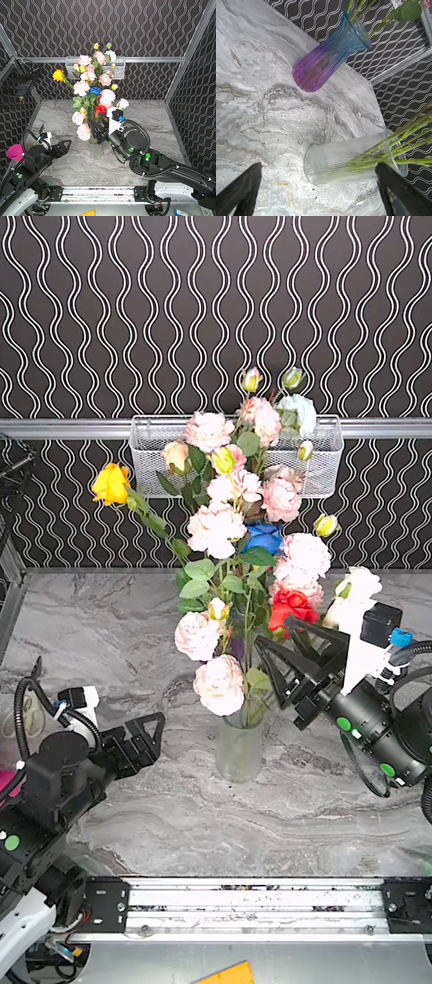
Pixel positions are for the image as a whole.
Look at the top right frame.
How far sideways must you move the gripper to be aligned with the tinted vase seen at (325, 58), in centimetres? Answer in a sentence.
The arm's lateral step to align the jaws with the tinted vase seen at (325, 58) is 1.9 centimetres right.
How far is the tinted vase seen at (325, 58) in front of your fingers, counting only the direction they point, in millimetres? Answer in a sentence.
Depth-wise, along the approach, the tinted vase seen at (325, 58) lies in front of the fingers by 260 millimetres.
